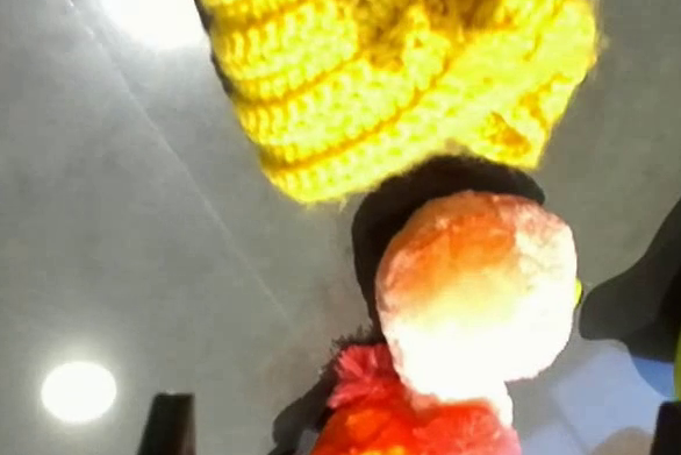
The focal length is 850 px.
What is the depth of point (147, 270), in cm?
36.1
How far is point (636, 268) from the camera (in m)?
0.41
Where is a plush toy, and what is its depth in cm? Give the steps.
Position in the image: (434, 422)
Edges: (342, 352), (511, 421)
Apparent span = sqrt((511 - 342)^2 + (421 - 352)^2) = 183 px
True span ≈ 8.2 cm
Depth = focal length * true span / apparent span = 850 * 8.2 / 183 = 38.1 cm
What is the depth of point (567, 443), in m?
0.48
